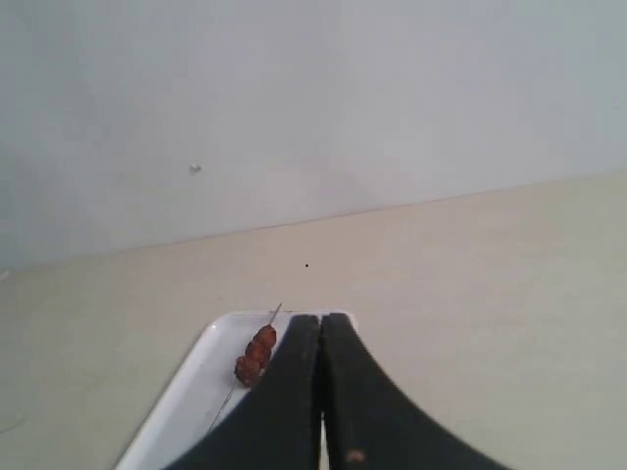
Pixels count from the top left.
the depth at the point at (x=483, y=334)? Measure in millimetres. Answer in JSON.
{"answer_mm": 440}
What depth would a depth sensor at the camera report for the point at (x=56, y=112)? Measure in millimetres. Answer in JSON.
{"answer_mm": 738}
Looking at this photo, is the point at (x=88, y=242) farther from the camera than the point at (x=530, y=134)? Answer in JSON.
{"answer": true}
